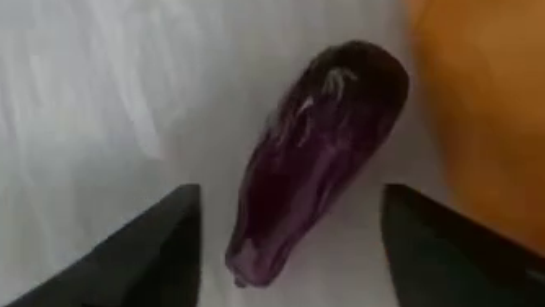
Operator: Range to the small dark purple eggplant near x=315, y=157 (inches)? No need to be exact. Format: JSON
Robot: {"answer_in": 4}
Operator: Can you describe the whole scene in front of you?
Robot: A dark purple, elongated object that looks like a small eggplant lies diagonally on a pale grey surface. Part of a blurry orange object fills the upper right side of the view. The dark tips of my gripper show at the bottom left and bottom right.
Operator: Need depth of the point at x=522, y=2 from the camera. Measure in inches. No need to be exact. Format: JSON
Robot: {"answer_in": 3}
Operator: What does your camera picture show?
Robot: It shows a glossy, dark purple eggplant-like object on a pale surface, with an orange object beside it and my dark gripper fingers at the lower edges.
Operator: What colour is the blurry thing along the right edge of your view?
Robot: It is orange.
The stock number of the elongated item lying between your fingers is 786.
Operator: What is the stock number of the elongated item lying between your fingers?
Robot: Its stock number is 786.
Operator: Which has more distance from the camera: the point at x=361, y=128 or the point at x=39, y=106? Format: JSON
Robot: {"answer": "point at x=39, y=106"}
